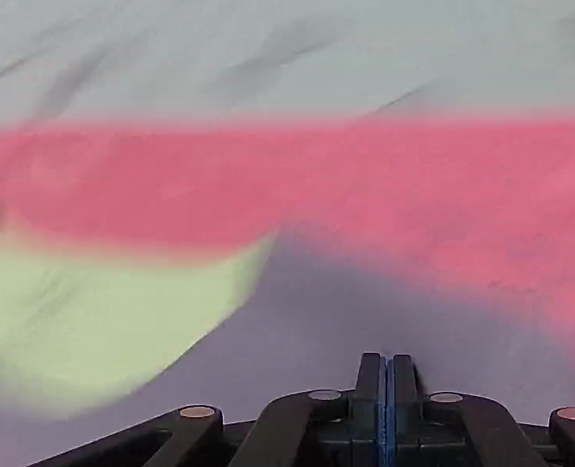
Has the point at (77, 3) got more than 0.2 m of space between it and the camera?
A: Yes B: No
A

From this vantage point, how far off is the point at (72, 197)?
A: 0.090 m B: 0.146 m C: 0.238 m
C

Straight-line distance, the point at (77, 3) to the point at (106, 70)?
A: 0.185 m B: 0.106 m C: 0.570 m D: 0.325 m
B

